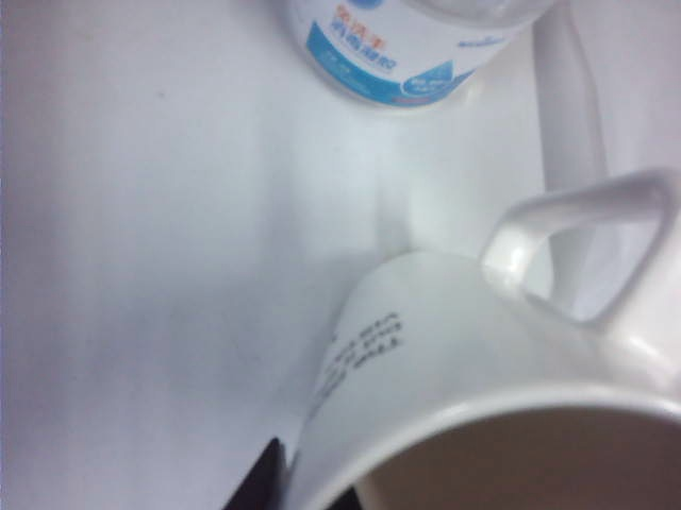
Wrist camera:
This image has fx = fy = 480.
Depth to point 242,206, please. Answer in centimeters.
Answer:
18.3
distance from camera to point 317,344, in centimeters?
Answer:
18.6
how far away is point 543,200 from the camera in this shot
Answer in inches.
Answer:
8.4
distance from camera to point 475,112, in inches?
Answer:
8.4
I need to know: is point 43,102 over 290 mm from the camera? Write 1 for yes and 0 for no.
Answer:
0
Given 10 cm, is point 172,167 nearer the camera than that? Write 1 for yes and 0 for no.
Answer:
0
